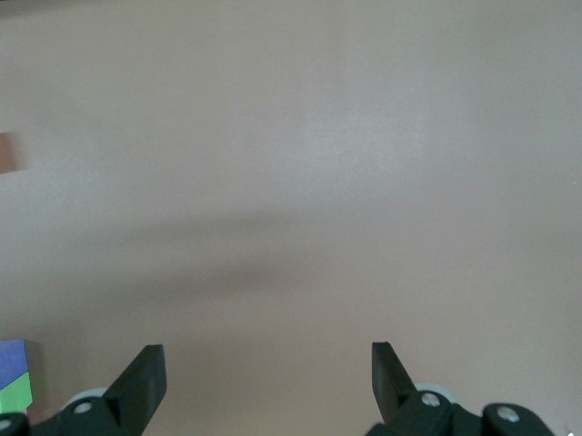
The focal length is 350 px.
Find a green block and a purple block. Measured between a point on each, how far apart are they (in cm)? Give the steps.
Green block: pixel (16, 394), depth ~ 59.8 cm
Purple block: pixel (15, 356), depth ~ 59.8 cm
Offset in the image plane ~ 6.5 cm
Depth offset = 59.8 - 59.8 = 0.0 cm
Straight-line distance = sqrt(offset in the image plane**2 + depth offset**2) = sqrt(6.5**2 + 0.0**2) = 6.5 cm
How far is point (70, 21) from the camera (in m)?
0.560
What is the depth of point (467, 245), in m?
0.594
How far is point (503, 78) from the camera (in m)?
0.563
